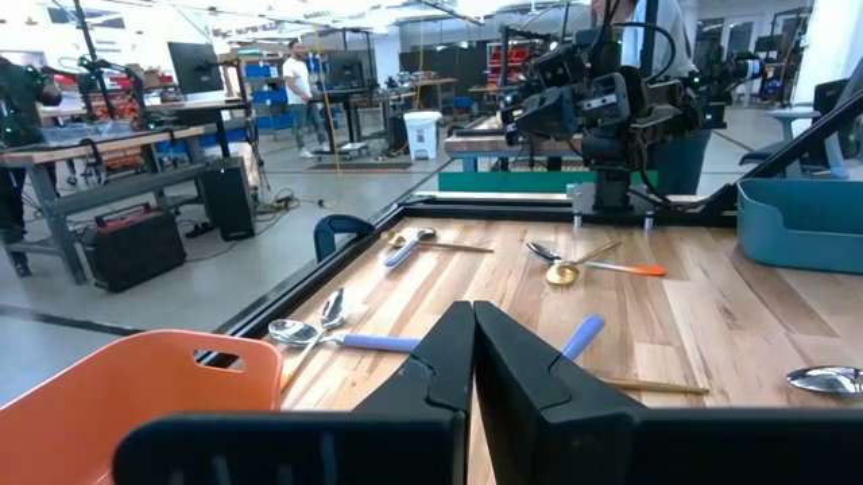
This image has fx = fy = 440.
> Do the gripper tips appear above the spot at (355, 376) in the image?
Yes.
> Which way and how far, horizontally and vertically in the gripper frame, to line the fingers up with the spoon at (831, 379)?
Move the gripper 0.30 meters right and 0.16 meters down.
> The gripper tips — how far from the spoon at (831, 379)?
0.38 meters in a straight line.
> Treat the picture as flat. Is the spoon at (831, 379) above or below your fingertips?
In the picture, the spoon at (831, 379) is below the fingertips.
